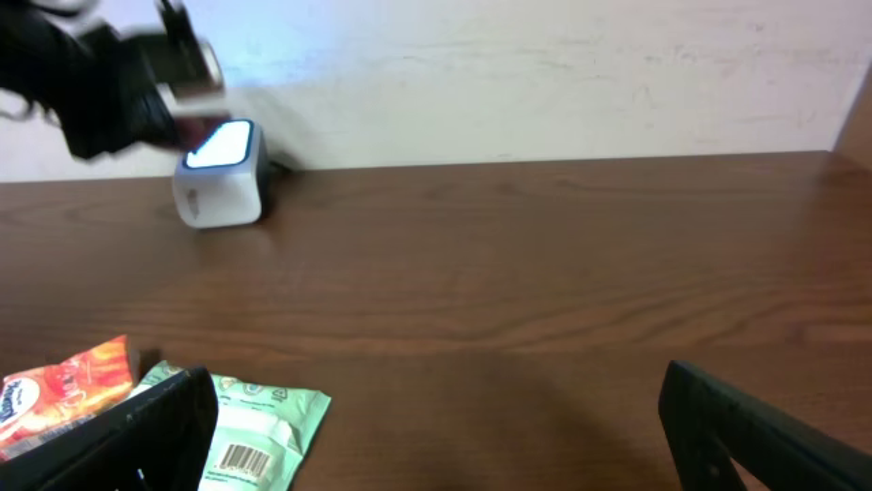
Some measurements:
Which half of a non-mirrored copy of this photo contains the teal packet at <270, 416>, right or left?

left

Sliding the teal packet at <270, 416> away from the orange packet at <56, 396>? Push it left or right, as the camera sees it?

right

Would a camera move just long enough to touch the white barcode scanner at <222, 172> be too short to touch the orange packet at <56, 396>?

no

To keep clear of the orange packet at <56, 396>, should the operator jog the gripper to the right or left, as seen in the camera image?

right

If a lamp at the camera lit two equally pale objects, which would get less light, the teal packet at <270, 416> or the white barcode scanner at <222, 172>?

the white barcode scanner

